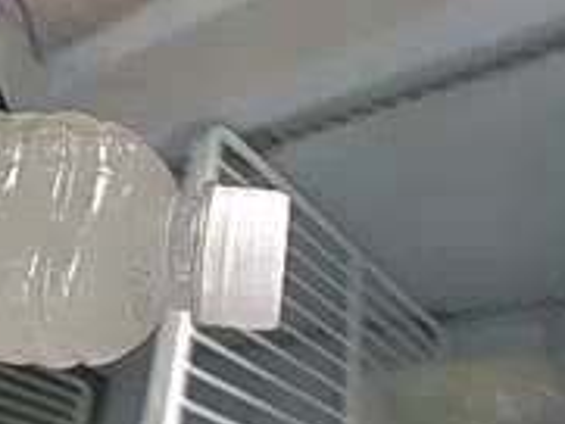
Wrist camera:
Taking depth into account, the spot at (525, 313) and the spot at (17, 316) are 51 centimeters apart.
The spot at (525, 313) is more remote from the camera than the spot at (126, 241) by 43 centimeters.
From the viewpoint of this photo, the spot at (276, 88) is 36 centimeters away.
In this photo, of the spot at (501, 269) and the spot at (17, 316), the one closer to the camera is the spot at (17, 316).
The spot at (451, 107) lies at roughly 37 centimeters from the camera.
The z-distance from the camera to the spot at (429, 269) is 53 centimeters.
